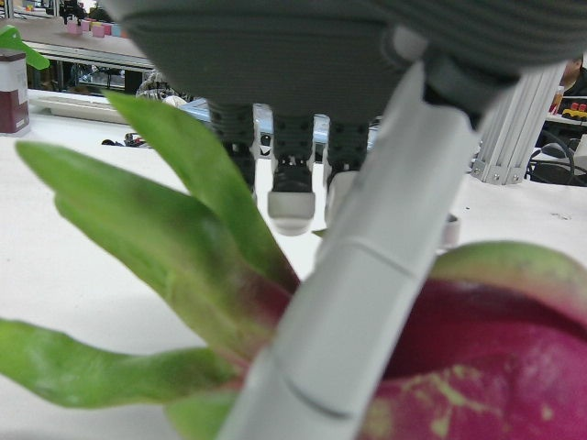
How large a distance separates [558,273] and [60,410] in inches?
7.16

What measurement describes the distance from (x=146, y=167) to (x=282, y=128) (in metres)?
0.314

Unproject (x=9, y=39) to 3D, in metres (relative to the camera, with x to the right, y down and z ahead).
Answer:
(-0.540, -0.338, 0.799)

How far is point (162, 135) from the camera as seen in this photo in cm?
10.4

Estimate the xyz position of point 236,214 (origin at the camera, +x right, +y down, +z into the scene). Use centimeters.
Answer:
(-1.5, -0.1, 10.8)

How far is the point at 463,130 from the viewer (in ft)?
0.225

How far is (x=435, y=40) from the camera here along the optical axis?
2.54 inches

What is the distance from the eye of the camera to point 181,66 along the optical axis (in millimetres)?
84

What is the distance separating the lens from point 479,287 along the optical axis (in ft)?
0.271

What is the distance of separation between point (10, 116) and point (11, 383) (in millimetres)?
631

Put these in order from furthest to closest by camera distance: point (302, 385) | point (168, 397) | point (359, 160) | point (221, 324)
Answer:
point (359, 160) → point (168, 397) → point (221, 324) → point (302, 385)

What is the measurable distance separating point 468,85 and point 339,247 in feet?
0.107

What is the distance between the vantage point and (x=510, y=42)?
6.0 cm

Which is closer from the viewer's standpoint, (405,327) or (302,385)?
(302,385)

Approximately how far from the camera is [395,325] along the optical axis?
0.211 ft

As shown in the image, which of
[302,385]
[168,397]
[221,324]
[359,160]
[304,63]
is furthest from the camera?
[359,160]

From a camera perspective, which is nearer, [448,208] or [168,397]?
[448,208]

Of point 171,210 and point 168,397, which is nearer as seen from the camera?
point 171,210

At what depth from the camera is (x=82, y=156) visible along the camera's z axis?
0.099 metres

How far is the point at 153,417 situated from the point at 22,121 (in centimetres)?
70.5

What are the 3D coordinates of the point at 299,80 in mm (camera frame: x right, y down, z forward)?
(1, -28, 86)

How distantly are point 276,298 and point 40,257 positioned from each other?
21.7 cm

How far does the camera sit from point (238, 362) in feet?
0.379
